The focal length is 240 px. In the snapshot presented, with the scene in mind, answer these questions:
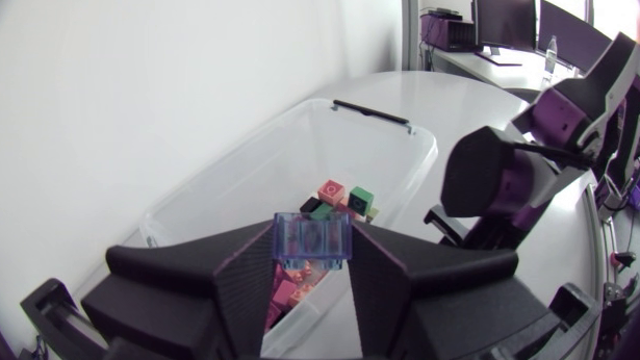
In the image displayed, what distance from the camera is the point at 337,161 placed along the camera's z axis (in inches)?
14.10

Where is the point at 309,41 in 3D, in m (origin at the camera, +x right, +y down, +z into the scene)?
(-0.031, -0.444, 0.663)

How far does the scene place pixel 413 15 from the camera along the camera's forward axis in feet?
2.30

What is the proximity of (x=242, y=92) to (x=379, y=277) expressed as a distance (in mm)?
583

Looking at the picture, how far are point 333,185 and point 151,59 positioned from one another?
0.42 m

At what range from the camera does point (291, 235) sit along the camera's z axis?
95 mm

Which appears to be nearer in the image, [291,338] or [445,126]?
[291,338]

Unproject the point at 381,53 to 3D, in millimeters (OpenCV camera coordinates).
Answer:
(346, -689, 1135)

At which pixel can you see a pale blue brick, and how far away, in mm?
(313,239), 94 mm

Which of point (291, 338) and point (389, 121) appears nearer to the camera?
point (291, 338)

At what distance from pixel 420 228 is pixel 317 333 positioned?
0.728 feet

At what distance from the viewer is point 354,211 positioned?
34.6 centimetres

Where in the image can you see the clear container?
(393,148)

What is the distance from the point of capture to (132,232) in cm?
39.7

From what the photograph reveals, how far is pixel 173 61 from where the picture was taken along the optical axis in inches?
14.24

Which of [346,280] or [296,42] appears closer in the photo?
[346,280]

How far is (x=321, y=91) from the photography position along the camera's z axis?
76.9 centimetres

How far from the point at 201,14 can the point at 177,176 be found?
366 mm

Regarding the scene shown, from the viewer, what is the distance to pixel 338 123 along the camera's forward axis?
1.027 ft
